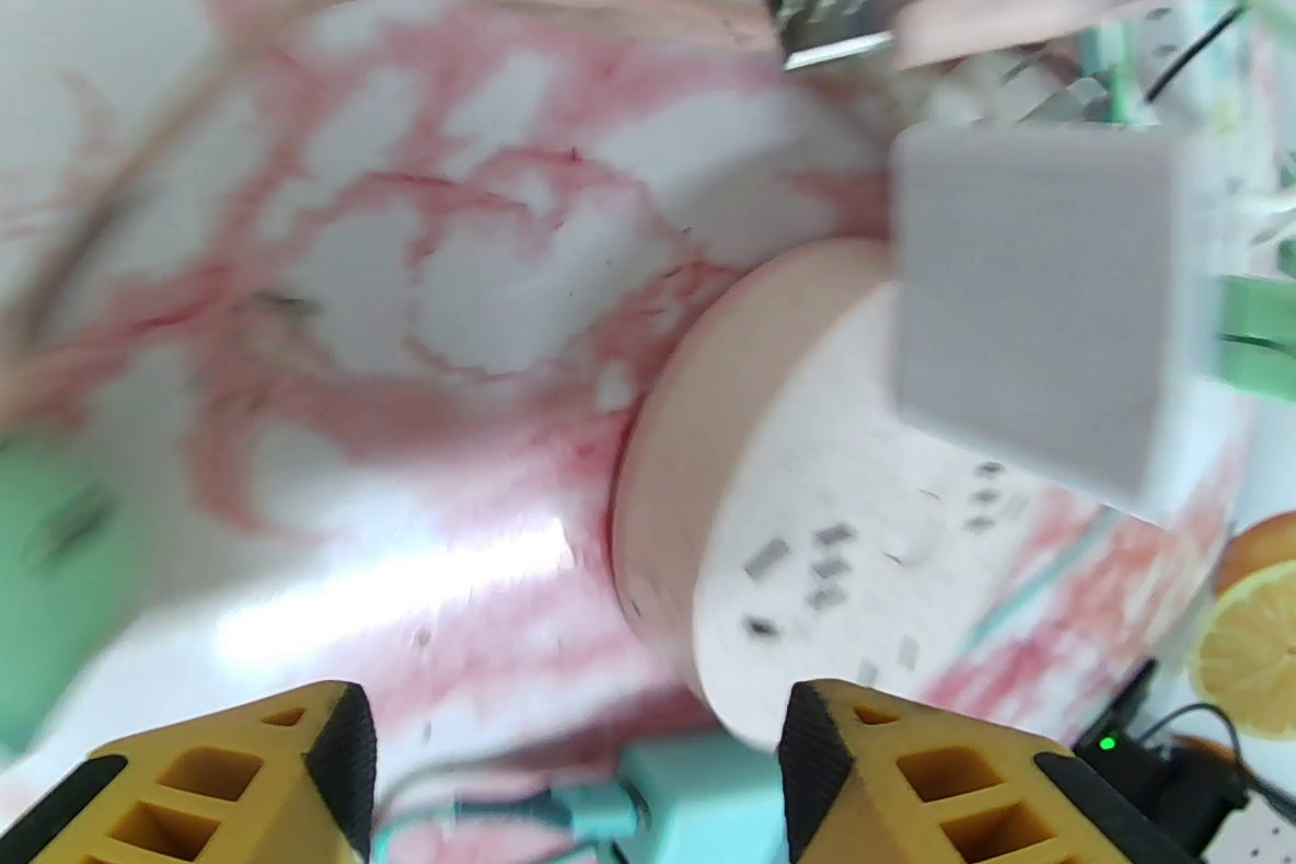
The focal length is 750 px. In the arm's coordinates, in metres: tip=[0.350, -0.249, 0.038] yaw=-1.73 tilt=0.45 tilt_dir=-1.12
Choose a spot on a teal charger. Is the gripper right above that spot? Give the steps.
Teal charger: pixel (709, 797)
Spot straight below the gripper: (463, 585)
Gap right in the image: about 0.040 m
Gap up in the image: about -0.050 m
Image right, in the arm's axes = (cos(yaw), sin(yaw)) = (cos(-1.73), sin(-1.73)) = (-0.159, -0.987)
Image up, in the arm's axes = (-sin(yaw), cos(yaw)) = (0.987, -0.159)
Move = gap right * image right + gap up * image up = 0.040 * (-0.159, -0.987) + (-0.050) * (0.987, -0.159) = (-0.056, -0.032) m
New position = tip + move = (0.350, -0.249) + (-0.056, -0.032) = (0.294, -0.281) m
Length of the move = sqrt((-0.056)^2 + (-0.032)^2) = 0.064 m
Lined up (within 0.02 m)? 0.064 >= 0.02, so no
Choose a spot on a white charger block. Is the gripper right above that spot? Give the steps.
White charger block: pixel (1060, 255)
Spot straight below the gripper: (463, 585)
Gap right in the image: about 0.060 m
Gap up in the image: about 0.060 m
Image right, in the arm's axes = (cos(yaw), sin(yaw)) = (cos(-1.73), sin(-1.73)) = (-0.159, -0.987)
Image up, in the arm's axes = (-sin(yaw), cos(yaw)) = (0.987, -0.159)
Move = gap right * image right + gap up * image up = 0.060 * (-0.159, -0.987) + 0.060 * (0.987, -0.159) = (0.050, -0.069) m
New position = tip + move = (0.350, -0.249) + (0.050, -0.069) = (0.400, -0.318) m
Length of the move = sqrt(0.050^2 + (-0.069)^2) = 0.085 m
Lined up (within 0.02 m)? 0.085 >= 0.02, so no
